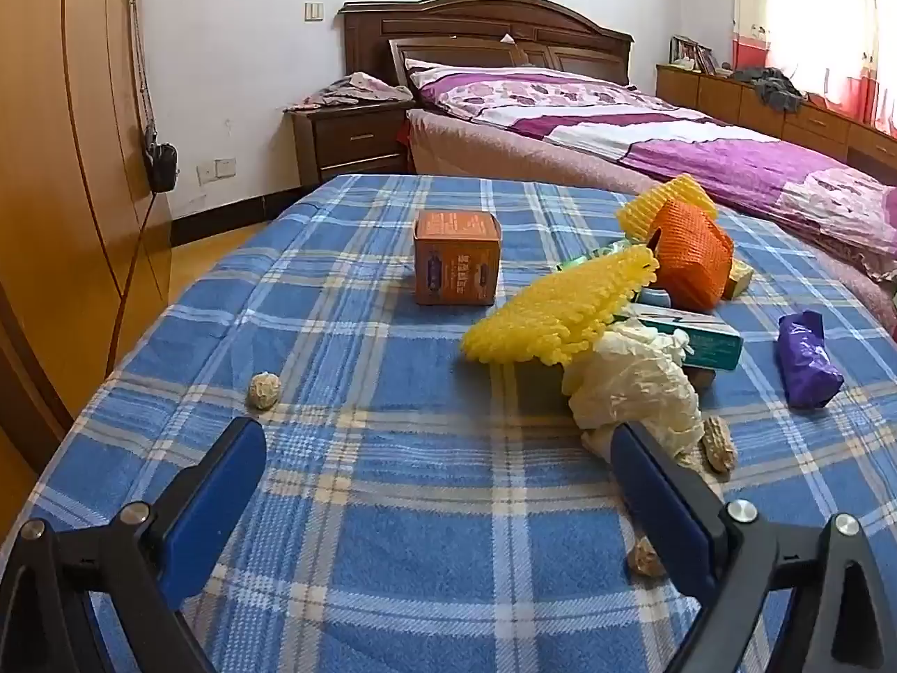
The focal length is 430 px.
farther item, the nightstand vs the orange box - the nightstand
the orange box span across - 4.8 centimeters
